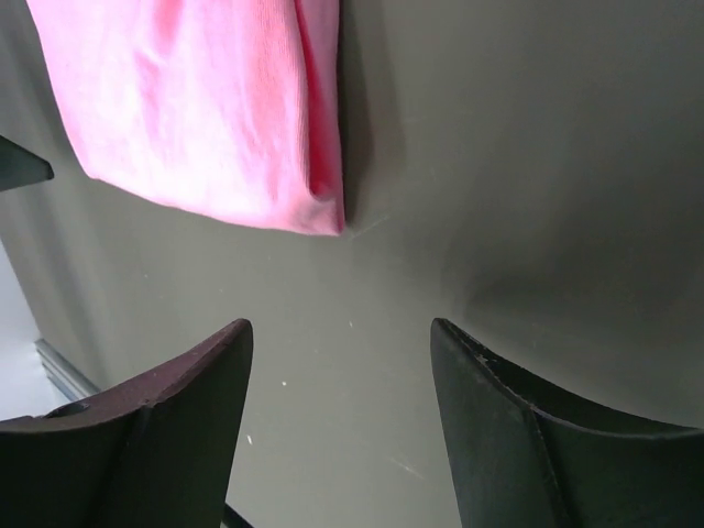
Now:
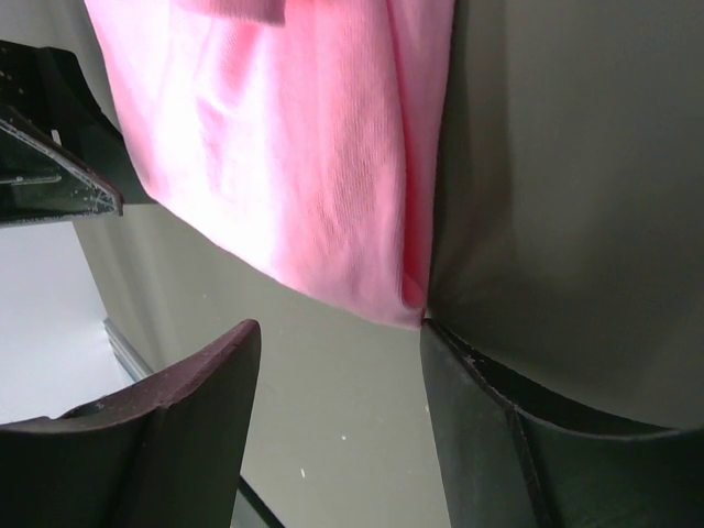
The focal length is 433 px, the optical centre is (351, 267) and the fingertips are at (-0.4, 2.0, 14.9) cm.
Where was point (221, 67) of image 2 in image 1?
[155, 17]
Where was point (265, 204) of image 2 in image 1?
[197, 134]
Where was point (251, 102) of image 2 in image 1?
[181, 50]
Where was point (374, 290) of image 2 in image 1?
[288, 189]
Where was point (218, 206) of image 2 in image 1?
[156, 154]
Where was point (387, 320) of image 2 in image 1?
[305, 226]
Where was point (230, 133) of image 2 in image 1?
[165, 81]
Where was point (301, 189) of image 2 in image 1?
[226, 109]
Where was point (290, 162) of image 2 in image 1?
[216, 88]
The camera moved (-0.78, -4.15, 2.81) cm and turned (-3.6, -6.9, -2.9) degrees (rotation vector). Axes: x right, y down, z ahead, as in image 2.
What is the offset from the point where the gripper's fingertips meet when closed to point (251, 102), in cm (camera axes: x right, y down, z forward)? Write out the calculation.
In image 1: (181, 50)
Lens distortion: small
Without the rotation = (181, 50) rotated by (3.6, 6.9, 2.9) degrees = (246, 17)
Shift in y = 17 - 102 = -85 px
Pixels from centre = 17 - 267 = -250 px
Depth = (focal length * move down - pixels from centre * move ahead) / shift = (433 * (-4.15) - (-250) * 2.81) / (-85) = (-1796.95 - (-702.5)) / (-85) = -1094.45 / (-85) = 12.9 cm
Right of the camera = (x - centre x) * depth / focal length = (251 - 351) * 12.9 / 433 = -3.0 cm
Down from the camera = (y - centre y) * depth / focal length = (102 - 267) * 12.9 / 433 = -4.9 cm
Offset = (right, down, depth) - fingertips = (-3.0, -4.9, 12.9) - (-0.4, 2.0, 14.9) = (-2.6, -6.9, -2.0) cm
Between the fingers? no
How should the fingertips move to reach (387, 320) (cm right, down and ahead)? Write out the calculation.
In image 1: (305, 226)
Lens distortion: small
Without the rotation = (305, 226) rotated by (3.6, 6.9, 2.9) degrees = (360, 198)
Shift in y = 198 - 320 = -122 px
Pixels from centre = 198 - 267 = -69 px
Depth = (focal length * move down - pixels from centre * move ahead) / shift = (433 * (-4.15) - (-69) * 2.81) / (-122) = (-1796.95 - (-193.89)) / (-122) = -1603.06 / (-122) = 13.1 cm
Right of the camera = (x - centre x) * depth / focal length = (387 - 351) * 13.1 / 433 = 1.1 cm
Down from the camera = (y - centre y) * depth / focal length = (320 - 267) * 13.1 / 433 = 1.6 cm
Offset = (right, down, depth) - fingertips = (1.1, 1.6, 13.1) - (-0.4, 2.0, 14.9) = (1.5, -0.4, -1.8) cm
Between the fingers? maybe
